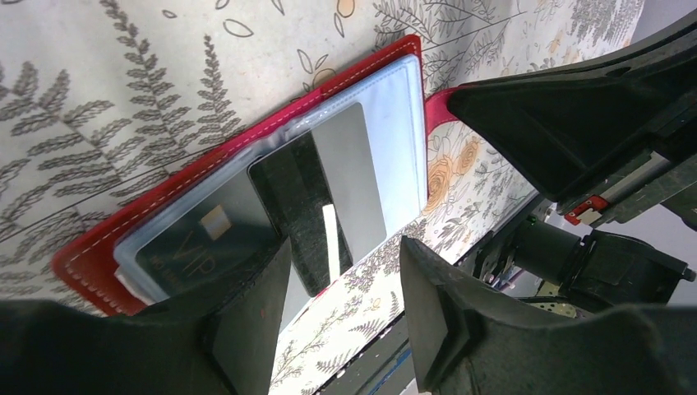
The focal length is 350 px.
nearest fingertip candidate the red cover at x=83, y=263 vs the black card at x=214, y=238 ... the black card
